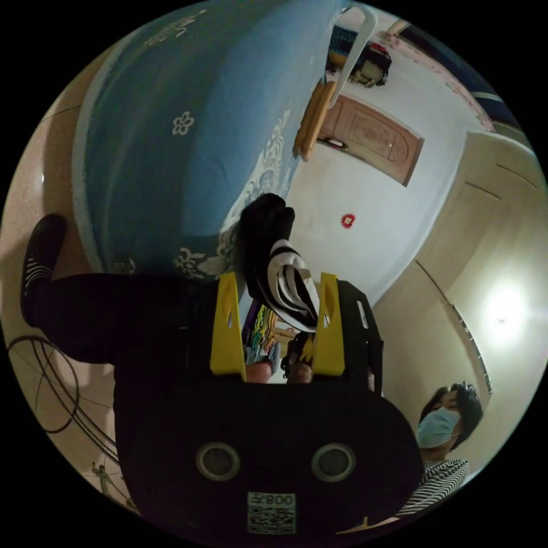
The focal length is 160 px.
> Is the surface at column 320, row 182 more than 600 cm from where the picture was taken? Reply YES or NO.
NO
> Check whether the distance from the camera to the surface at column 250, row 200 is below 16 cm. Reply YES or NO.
NO
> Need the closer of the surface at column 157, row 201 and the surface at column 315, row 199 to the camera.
the surface at column 157, row 201
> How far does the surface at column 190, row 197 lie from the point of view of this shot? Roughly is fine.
about 17 cm
